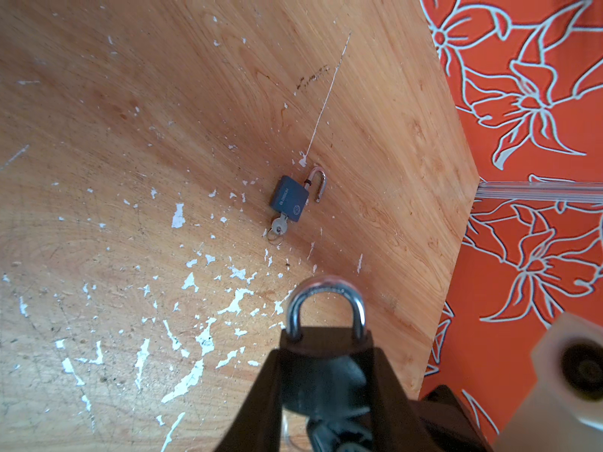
Operator: Can you see a wooden table?
Robot: Yes
Operator: Can you see the blue padlock?
Robot: Yes
Operator: Say which is more distant from the camera: the surface at (250,108) or the surface at (47,34).
Robot: surface at (250,108)
Operator: Report the depth value at the dark padlock at (324,343). Report lengths in centimeters. Roughly is fine. Just the number.
Robot: 9
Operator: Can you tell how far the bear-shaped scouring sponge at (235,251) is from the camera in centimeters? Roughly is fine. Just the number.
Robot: Not in view
